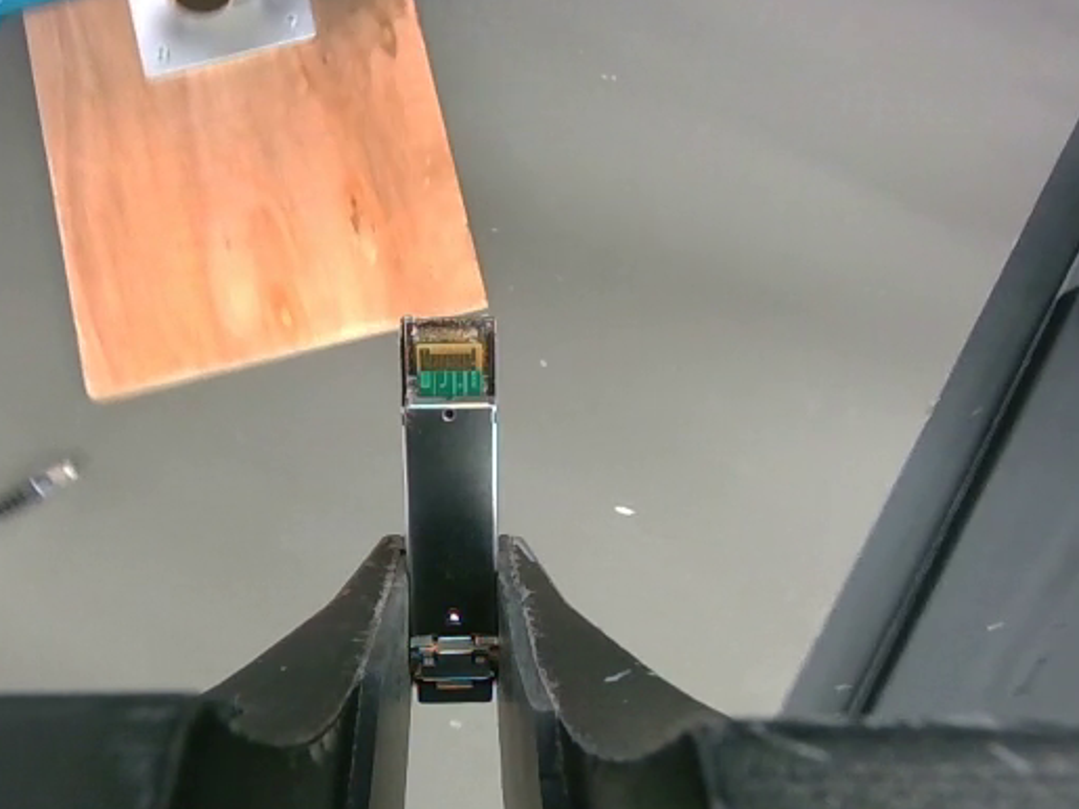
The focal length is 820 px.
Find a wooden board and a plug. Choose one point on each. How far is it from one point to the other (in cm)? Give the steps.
Wooden board: at (252, 181), depth ≈ 45.1 cm
Plug: at (453, 474), depth ≈ 12.3 cm
Difference in the image plane ≈ 18.8 cm
Depth difference = 45.1 − 12.3 = 32.8 cm
Distance = √(difference in the image plane² + depth difference²) = √(18.8² + 32.8²) = 37.8 cm
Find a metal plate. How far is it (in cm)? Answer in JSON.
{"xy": [212, 7], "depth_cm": 41.9}
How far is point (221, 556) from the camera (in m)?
0.439
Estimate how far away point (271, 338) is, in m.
0.441
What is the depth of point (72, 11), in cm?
46.9
